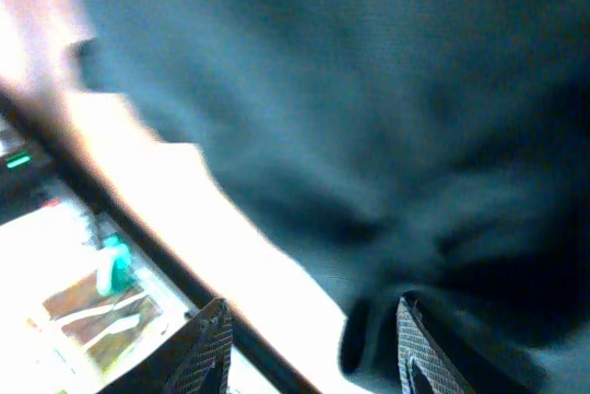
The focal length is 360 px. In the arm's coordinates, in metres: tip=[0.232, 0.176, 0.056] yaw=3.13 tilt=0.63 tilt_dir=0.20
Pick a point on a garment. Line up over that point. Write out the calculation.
Garment: at (427, 131)
Going straight down, the gripper lands at: (385, 240)
Gap right in the picture ≈ 0.009 m
Gap up in the picture ≈ 0.043 m
Picture right, in the arm's axes = (cos(yaw), sin(yaw)) = (cos(3.13), sin(3.13)) = (-1.000, 0.012)
Picture up, in the arm's axes = (-sin(yaw), cos(yaw)) = (-0.012, -1.000)
Move = gap right · picture right + gap up · picture up = 0.009 · (-1.000, 0.012) + 0.043 · (-0.012, -1.000) = (-0.010, -0.043) m
New position = tip + move = (0.232, 0.176) + (-0.010, -0.043) = (0.222, 0.133) m
Length of the move = √((-0.010)² + (-0.043)²) = 0.044 m
Lined up to begin with (within 0.02 m)? 0.044 ≥ 0.02, so no
